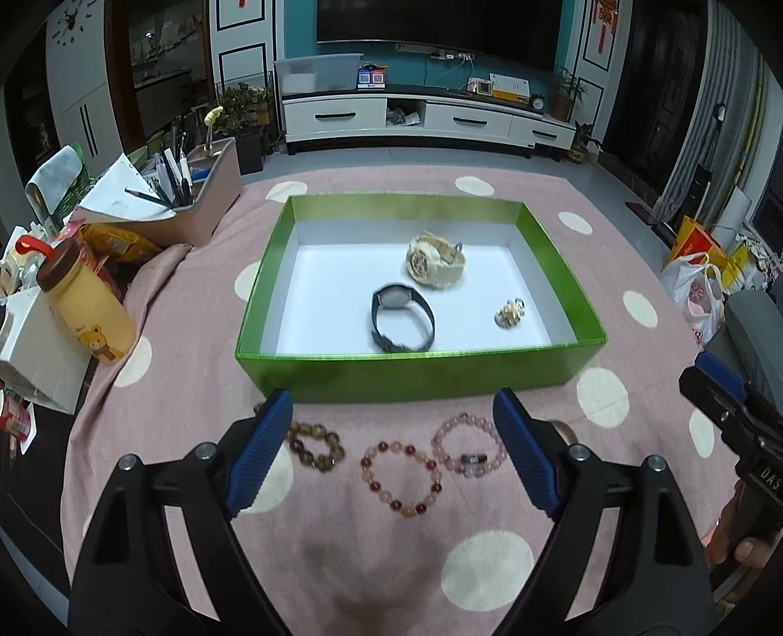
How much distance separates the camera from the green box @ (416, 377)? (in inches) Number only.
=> 7.9
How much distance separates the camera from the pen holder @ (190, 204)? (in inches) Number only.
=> 12.9
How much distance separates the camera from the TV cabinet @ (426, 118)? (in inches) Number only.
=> 61.0
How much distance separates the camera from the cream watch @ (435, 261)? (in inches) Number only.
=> 11.5
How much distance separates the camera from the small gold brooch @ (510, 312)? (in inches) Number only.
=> 11.0
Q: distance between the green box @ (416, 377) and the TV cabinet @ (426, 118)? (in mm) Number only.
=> 1822
